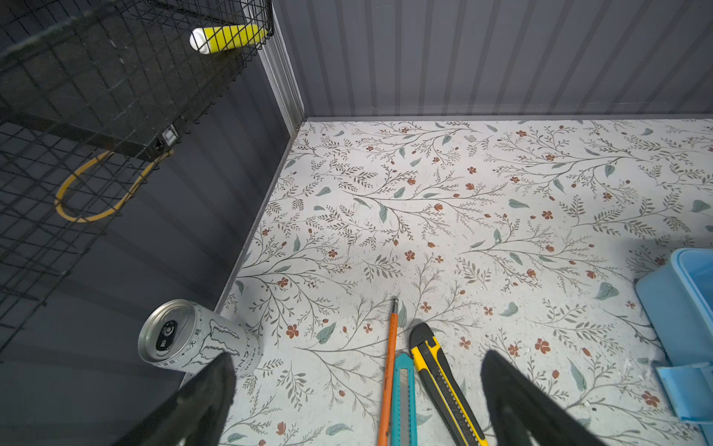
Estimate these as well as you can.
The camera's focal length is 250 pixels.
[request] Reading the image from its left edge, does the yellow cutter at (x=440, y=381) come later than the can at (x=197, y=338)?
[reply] Yes.
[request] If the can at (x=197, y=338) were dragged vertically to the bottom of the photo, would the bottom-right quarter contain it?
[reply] No.
